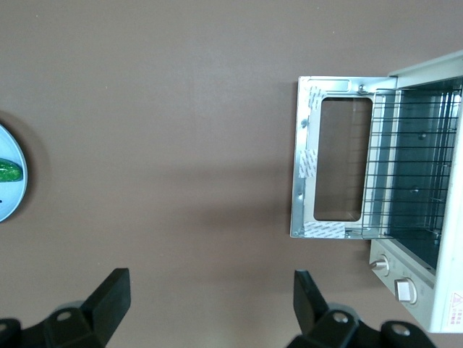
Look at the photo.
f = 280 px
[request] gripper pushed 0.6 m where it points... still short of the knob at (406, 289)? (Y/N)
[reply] N.
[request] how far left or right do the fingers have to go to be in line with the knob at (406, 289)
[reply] Right: 0.260 m.
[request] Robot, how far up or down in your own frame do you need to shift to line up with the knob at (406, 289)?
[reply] Down: 0.146 m.
